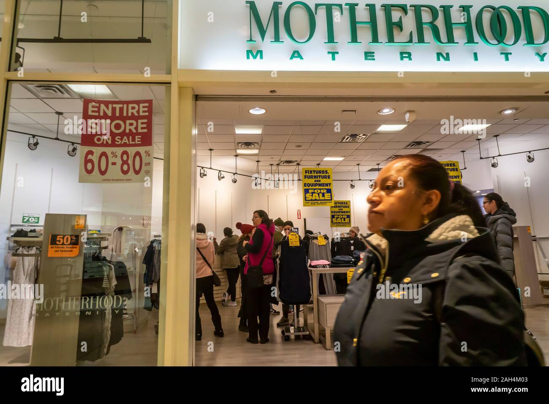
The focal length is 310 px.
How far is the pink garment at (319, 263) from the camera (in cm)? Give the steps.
Edge pixels: (309, 263), (330, 263)
Physical size ≈ 29.5 cm
Apparent size = 330 − 309 = 21 px
Distance from the camera = focal length × physical size / apparent size = 310 × 29.5 / 21 = 435.5 cm
